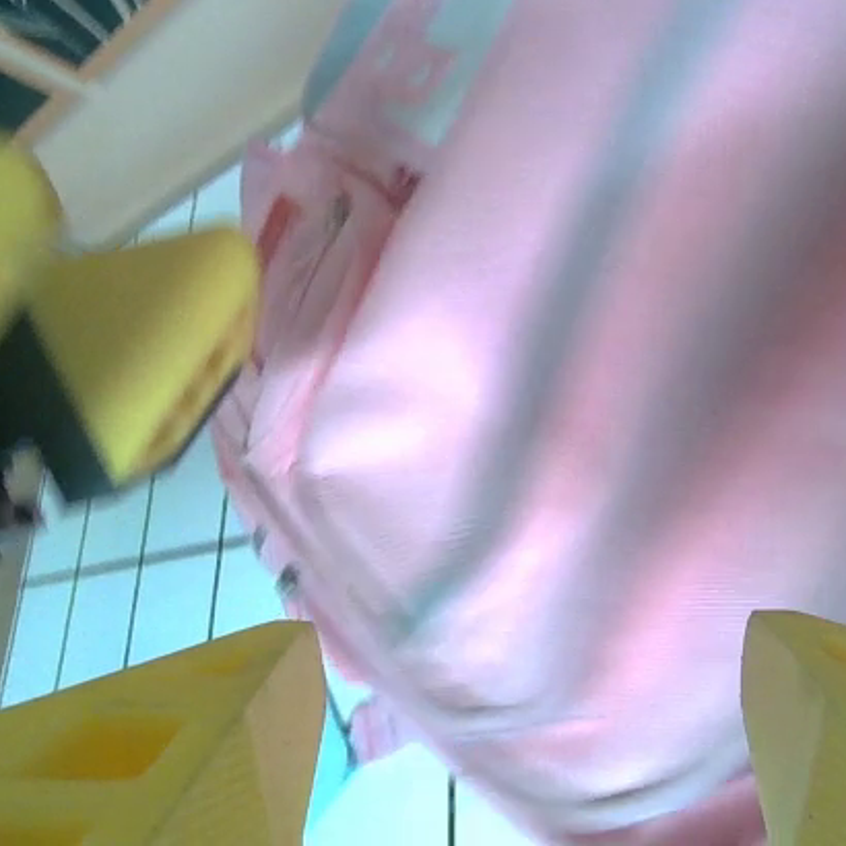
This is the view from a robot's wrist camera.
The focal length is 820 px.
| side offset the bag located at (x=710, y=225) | Right by 0.048 meters. |
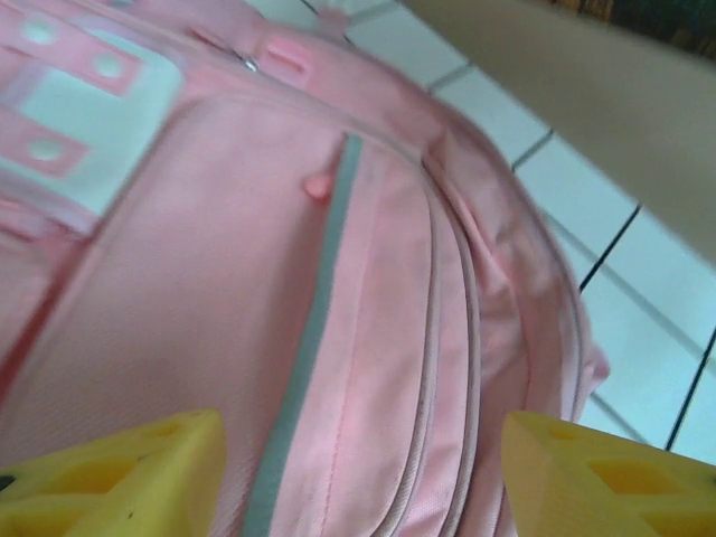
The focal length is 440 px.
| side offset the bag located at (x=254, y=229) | Left by 0.050 meters. |
